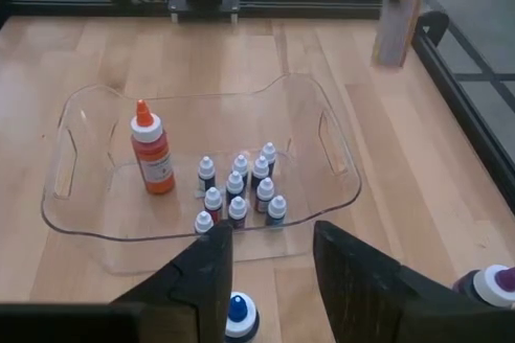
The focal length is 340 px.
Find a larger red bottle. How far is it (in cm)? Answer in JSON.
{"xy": [152, 152], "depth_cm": 33.4}
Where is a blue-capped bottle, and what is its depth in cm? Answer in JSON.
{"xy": [238, 326], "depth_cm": 23.1}
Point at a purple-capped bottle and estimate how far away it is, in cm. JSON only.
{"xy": [493, 284], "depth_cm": 25.3}
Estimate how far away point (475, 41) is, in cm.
239.6
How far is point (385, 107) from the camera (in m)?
0.505
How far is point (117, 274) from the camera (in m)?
0.334
